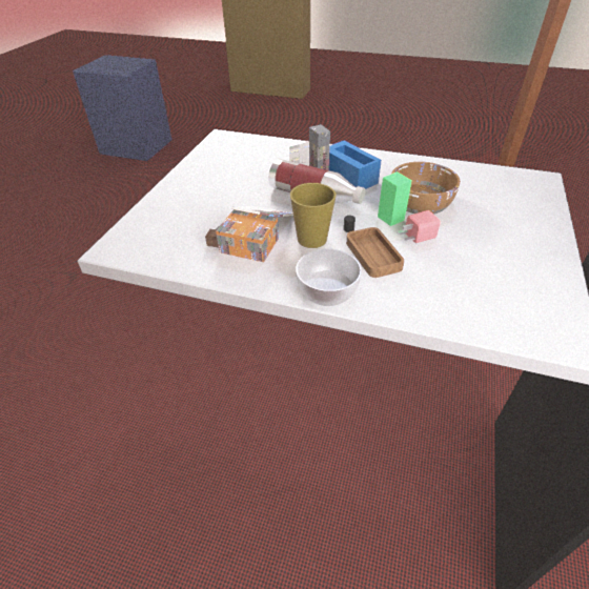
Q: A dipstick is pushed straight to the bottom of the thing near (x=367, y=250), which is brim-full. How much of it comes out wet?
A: Approx. 0.5 in
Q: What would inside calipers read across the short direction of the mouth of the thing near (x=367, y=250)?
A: Approx. 2.0 in
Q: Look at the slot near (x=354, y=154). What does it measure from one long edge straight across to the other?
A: Approx. 1.2 in
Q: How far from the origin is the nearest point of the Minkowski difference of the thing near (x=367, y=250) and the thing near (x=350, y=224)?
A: Approx. 0.7 in
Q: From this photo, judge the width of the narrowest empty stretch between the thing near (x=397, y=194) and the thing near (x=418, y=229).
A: Approx. 1.1 in
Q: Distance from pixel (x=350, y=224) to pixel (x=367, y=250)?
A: Approx. 2.5 in
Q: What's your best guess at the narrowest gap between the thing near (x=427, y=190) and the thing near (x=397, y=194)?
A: Approx. 0.4 in
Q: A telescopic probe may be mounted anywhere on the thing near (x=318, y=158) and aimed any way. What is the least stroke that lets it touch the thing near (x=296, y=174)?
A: Approx. 0.8 in
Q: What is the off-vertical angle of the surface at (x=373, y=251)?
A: Approx. 90°
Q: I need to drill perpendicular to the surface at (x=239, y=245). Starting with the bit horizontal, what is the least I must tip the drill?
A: Approx. 0°
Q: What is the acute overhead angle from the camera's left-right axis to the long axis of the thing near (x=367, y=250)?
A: Approx. 71°
